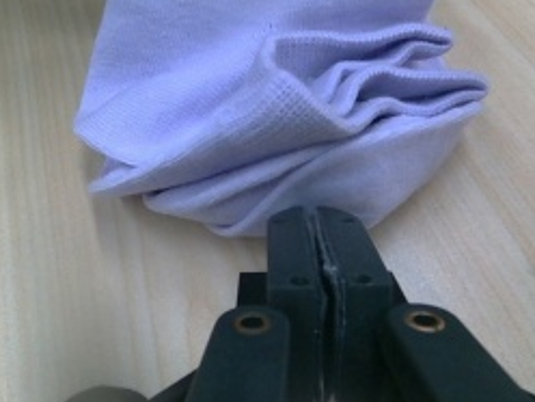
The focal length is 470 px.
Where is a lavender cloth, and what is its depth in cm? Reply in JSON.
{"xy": [275, 98], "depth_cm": 8.1}
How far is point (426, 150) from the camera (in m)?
0.099
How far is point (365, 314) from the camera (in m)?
0.072
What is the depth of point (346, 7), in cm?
11.0
